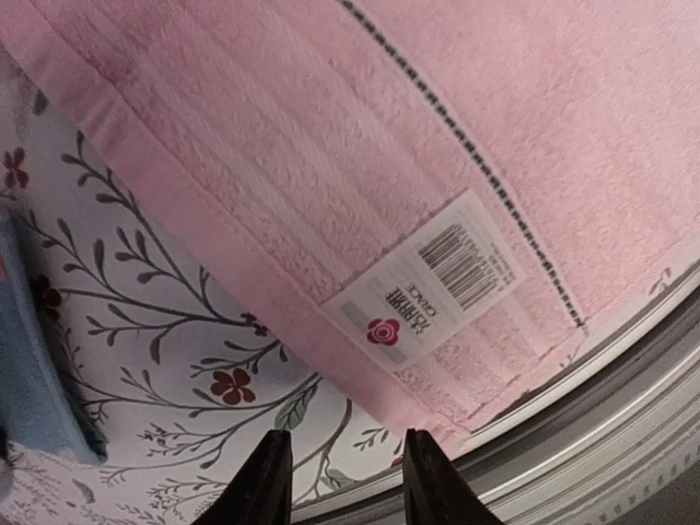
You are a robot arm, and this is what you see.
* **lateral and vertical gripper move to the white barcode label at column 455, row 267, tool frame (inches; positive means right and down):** (1.1, -1.7)
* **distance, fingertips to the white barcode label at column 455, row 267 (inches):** 2.2
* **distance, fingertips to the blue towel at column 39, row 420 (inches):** 5.9
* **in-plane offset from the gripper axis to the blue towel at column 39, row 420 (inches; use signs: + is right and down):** (-5.7, 1.4)
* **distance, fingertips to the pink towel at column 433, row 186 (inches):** 2.9
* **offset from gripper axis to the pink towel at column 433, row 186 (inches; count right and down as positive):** (0.8, -2.5)
